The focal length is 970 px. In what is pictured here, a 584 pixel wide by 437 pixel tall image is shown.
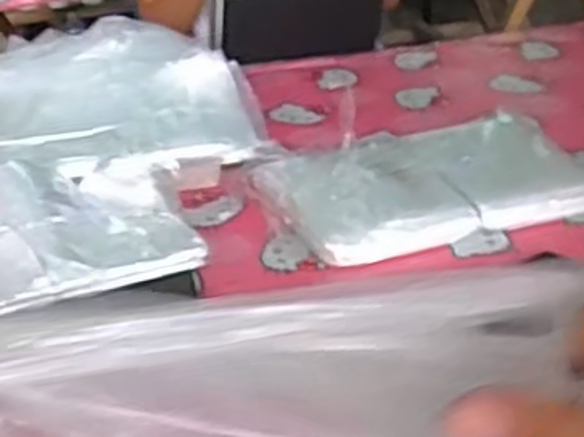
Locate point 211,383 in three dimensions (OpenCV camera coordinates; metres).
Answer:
(-0.028, 0.057, 0.337)

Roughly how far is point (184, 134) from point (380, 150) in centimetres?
23.5

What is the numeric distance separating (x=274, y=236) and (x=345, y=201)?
8.3 centimetres

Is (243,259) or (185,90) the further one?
(185,90)

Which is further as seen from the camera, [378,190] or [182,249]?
[378,190]

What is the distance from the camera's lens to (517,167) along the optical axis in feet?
3.61

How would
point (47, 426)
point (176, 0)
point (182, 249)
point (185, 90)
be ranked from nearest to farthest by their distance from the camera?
point (47, 426) < point (182, 249) < point (185, 90) < point (176, 0)

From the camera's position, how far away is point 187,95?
121.5 centimetres

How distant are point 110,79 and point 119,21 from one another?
0.19 meters

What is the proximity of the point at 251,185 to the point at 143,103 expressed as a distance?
0.21 meters

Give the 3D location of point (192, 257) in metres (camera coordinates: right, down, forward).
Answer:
(-0.095, 0.038, 0.925)

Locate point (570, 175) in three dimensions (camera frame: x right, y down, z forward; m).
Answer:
(0.305, -0.047, 1.092)

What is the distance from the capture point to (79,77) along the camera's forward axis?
127.5 cm

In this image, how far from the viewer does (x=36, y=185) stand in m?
1.00

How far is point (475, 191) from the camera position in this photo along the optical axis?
105.1 cm

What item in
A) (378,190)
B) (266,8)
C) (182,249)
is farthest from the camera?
(266,8)

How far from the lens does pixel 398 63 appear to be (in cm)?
154.3

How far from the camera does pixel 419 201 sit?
1.03 meters

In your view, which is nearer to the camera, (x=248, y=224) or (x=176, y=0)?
(x=248, y=224)

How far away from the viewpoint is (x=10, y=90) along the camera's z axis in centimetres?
124.9

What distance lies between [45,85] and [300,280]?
498mm

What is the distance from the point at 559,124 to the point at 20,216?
0.73 metres

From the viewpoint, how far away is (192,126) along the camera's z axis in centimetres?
115.2
